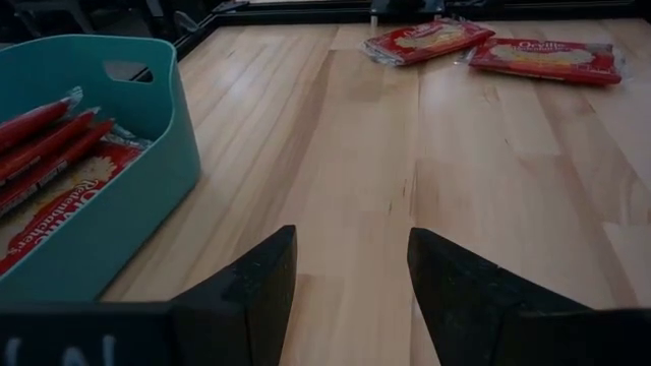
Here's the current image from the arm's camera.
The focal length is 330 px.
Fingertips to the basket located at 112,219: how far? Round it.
Something like 8 inches.
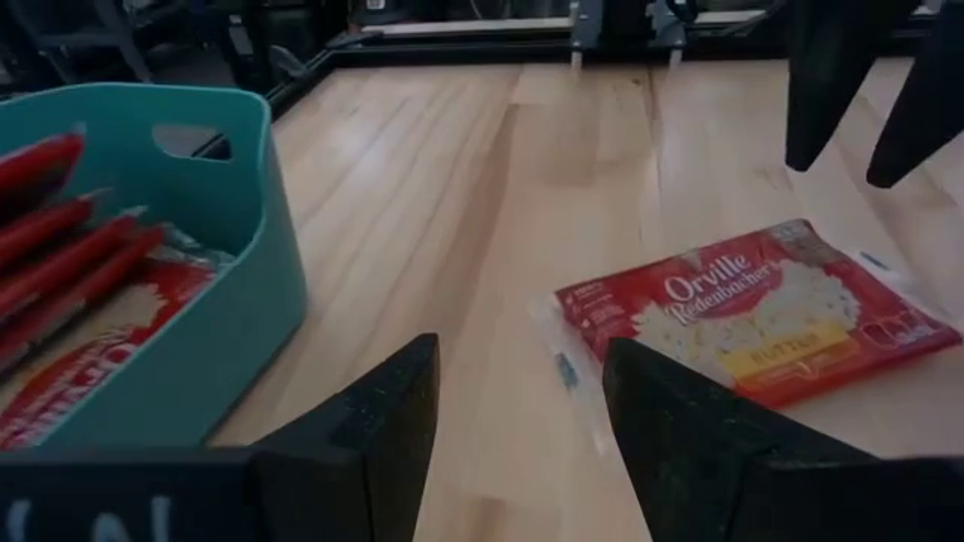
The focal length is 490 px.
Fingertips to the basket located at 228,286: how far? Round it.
Something like 6 inches.
